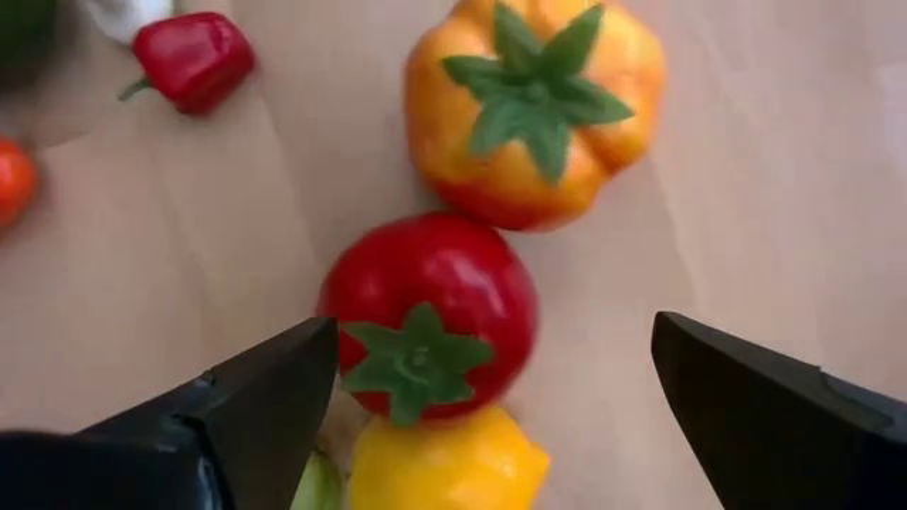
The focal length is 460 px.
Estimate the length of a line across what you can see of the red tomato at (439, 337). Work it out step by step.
True size ≈ 6.3 cm
Edge pixels: (398, 221), (467, 413)
Size in the image = √((467 − 398)² + (413 − 221)²) = 204 px
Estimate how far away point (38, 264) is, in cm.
18.3
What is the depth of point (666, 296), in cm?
19.3
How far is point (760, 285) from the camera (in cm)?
19.4
